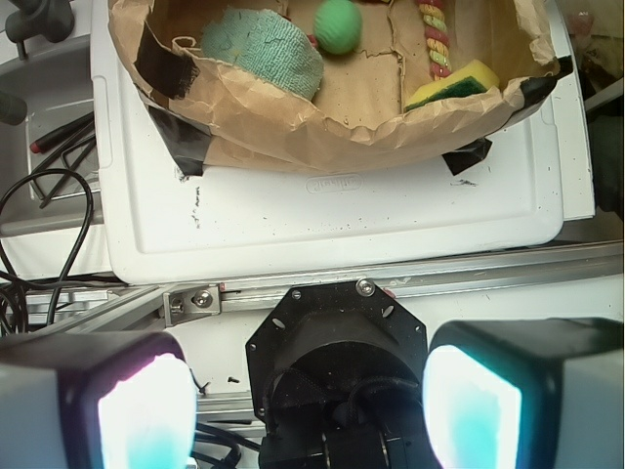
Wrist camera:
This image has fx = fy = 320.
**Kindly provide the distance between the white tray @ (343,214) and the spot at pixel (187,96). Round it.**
Approx. 16 cm

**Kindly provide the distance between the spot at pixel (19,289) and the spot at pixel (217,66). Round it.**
Approx. 32 cm

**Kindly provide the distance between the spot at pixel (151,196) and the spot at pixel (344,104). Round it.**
Approx. 19 cm

